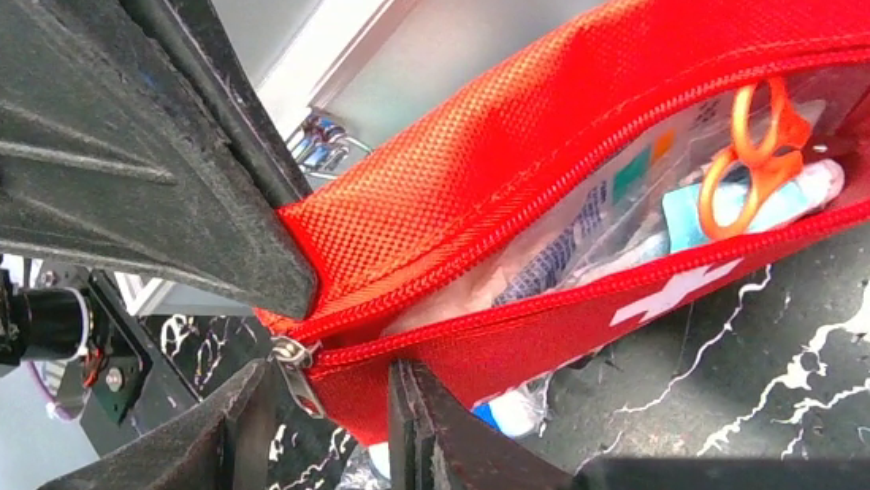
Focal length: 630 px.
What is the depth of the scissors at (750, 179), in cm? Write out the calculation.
Physical size ≈ 3.4 cm
Edges: (729, 236), (785, 88)
Apparent size = sqrt((785 - 729)^2 + (236 - 88)^2) = 158 px
Depth = focal length * physical size / apparent size = 630 * 3.4 / 158 = 13.6 cm
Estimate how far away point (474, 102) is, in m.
0.110
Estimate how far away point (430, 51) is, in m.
0.238
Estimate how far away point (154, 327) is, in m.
0.492
